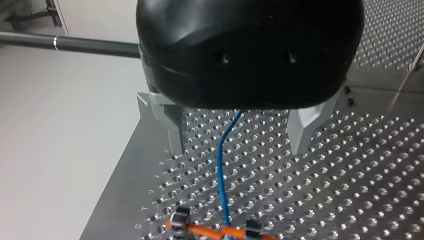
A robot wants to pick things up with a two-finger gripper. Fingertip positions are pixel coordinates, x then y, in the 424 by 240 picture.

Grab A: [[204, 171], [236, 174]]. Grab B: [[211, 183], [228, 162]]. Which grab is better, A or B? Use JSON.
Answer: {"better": "A", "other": "slips"}

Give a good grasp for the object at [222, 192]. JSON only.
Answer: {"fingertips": [[207, 161], [231, 164]]}

